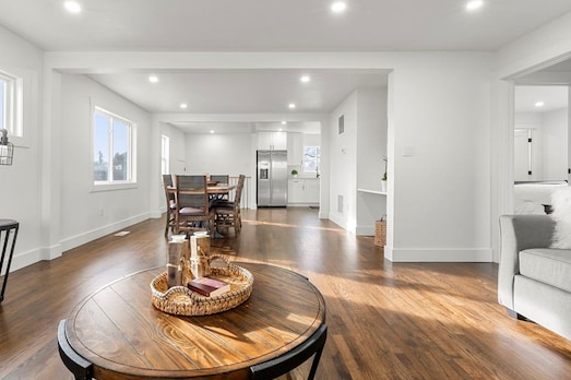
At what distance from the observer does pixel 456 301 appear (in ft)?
7.92

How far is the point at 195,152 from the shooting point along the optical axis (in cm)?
933

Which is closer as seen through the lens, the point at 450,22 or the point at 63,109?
the point at 450,22

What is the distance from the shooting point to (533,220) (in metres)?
2.08

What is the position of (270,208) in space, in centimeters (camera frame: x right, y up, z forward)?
(-47, -51, 893)

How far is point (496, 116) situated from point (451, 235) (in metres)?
1.40

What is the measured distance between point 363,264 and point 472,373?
1.79m

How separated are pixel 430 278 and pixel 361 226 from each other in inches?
77.7

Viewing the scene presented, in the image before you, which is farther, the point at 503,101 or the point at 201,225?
the point at 201,225

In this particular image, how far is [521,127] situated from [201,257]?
27.0 feet

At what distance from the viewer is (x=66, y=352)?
0.84 metres

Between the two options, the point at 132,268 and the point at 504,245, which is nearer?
the point at 504,245

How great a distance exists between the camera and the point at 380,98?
4845 millimetres

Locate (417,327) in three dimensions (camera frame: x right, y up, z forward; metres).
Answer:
(0.82, -0.86, 2.00)

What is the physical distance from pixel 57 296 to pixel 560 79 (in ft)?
18.1

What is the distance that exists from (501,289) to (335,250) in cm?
192

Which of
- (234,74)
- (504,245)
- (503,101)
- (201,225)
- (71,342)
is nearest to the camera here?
(71,342)

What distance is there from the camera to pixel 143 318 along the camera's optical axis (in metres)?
1.05

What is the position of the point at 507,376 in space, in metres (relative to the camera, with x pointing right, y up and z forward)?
(1.04, -0.87, 1.53)

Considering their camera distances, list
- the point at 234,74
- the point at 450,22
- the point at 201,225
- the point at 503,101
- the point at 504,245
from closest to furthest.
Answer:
the point at 504,245 → the point at 450,22 → the point at 503,101 → the point at 234,74 → the point at 201,225

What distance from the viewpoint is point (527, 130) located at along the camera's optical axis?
7.07 meters

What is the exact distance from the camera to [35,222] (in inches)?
125

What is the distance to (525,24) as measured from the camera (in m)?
2.82
